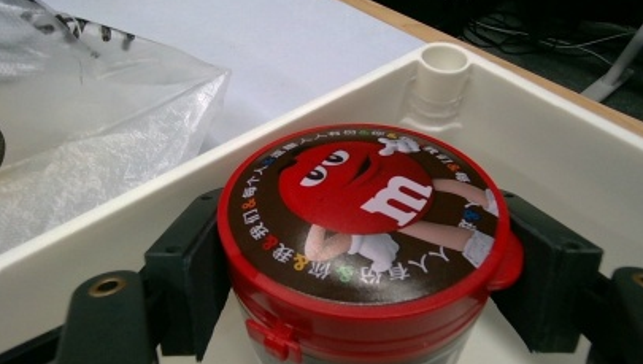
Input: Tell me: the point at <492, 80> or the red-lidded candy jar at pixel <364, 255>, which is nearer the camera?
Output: the red-lidded candy jar at pixel <364, 255>
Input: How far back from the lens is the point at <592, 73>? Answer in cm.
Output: 134.1cm
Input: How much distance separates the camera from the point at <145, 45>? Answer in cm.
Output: 15.6cm
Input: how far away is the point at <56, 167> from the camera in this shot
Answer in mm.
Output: 151mm
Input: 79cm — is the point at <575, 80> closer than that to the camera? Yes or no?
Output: no
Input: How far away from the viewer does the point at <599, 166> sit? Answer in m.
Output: 0.101m
